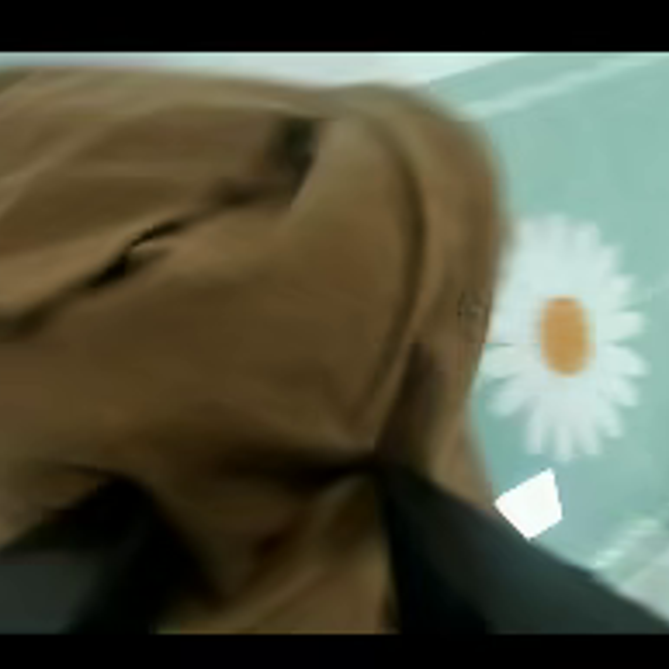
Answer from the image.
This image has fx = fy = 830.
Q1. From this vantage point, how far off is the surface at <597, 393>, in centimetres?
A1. That's 42.3 cm.

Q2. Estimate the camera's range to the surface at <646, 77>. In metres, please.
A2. Approximately 0.463 m.

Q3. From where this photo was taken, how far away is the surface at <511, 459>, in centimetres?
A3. 38.6 cm.

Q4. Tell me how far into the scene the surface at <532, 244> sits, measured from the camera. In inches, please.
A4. Roughly 15.9 in from the viewpoint.

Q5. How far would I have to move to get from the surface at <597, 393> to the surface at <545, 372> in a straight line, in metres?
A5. approx 0.039 m

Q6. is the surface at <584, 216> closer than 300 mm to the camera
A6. no

